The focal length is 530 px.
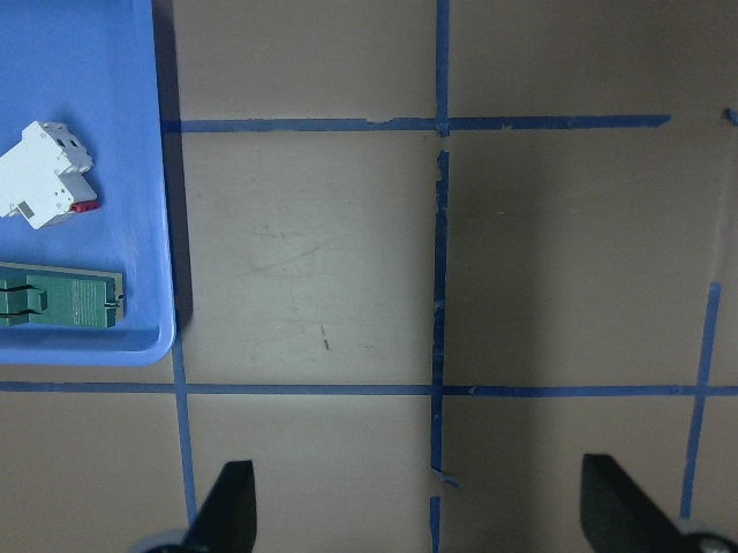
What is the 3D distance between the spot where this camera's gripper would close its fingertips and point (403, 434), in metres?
0.361

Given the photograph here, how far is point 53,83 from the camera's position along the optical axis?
44.4 cm

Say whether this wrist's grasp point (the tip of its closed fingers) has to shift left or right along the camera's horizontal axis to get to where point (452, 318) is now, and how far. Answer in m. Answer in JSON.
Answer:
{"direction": "right", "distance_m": 0.060}

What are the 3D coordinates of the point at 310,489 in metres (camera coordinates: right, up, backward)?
(-0.060, -0.207, -0.525)

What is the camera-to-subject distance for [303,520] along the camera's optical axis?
533 mm

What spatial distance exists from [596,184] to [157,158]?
0.363m

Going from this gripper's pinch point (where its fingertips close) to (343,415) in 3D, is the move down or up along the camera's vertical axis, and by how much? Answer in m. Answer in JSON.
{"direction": "down", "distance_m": 0.072}

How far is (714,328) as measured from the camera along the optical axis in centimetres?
47.6

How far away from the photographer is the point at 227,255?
1.557 ft

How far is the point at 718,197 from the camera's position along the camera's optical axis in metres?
0.450

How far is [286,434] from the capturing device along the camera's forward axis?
0.512 m

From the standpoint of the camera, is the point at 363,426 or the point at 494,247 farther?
the point at 363,426

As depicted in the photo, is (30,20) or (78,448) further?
(78,448)

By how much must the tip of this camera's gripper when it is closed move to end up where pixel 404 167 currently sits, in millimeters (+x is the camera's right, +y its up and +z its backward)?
(15, 152, -293)

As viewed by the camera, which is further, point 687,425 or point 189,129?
point 687,425

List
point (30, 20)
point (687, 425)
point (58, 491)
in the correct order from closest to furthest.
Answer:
point (30, 20) < point (687, 425) < point (58, 491)

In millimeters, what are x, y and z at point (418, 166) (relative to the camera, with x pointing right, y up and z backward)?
(39, 95, -452)

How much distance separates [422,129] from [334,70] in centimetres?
8.6

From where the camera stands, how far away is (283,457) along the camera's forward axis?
1.699ft

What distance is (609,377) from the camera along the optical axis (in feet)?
1.605

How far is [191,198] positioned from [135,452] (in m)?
0.257

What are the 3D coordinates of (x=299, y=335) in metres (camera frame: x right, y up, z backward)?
(-0.067, -0.052, -0.490)

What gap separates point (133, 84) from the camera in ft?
1.451

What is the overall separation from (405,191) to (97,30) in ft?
0.930

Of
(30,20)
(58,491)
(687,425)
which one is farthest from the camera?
(58,491)

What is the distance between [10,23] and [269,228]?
0.266 meters

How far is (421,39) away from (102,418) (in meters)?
0.452
